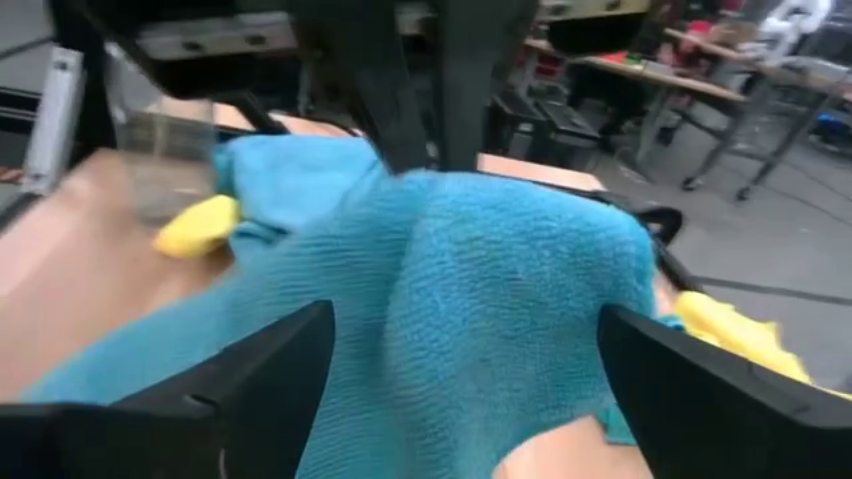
To put the yellow cloth at pixel [196, 232] where the blue towel at pixel [469, 266] is, should it go right or left in the photo?
Options: right | left
Answer:
right
If the robot picked up the yellow cloth at pixel [196, 232] and set it down at the blue towel at pixel [469, 266], would the object move farther from the camera or closer to the camera?
Options: closer | farther
Answer:
closer
Quick check: is the yellow cloth at pixel [196, 232] more than 10cm wide?
Options: No | Yes
Answer:
No
